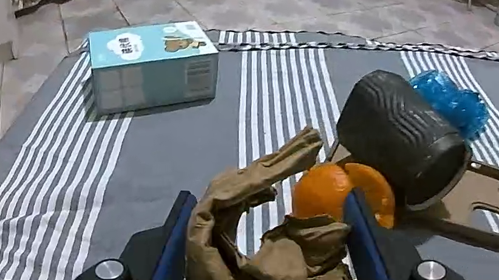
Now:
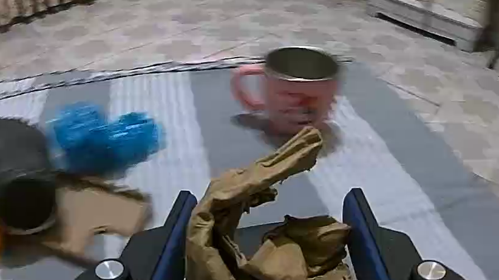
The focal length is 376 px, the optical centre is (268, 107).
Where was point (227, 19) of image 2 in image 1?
[366, 8]
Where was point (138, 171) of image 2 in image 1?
[478, 148]
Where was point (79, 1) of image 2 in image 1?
out of view
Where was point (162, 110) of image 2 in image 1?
hidden
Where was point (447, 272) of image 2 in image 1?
on the gripper
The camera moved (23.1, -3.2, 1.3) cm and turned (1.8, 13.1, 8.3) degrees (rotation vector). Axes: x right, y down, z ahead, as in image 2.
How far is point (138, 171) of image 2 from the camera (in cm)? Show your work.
Same point in image 1: (478, 148)
Lens distortion: too large to triangulate
Estimated depth ≈ 31.2 cm
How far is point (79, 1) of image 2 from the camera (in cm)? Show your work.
Same point in image 1: out of view, so can't triangulate
Estimated depth ≈ 224.7 cm
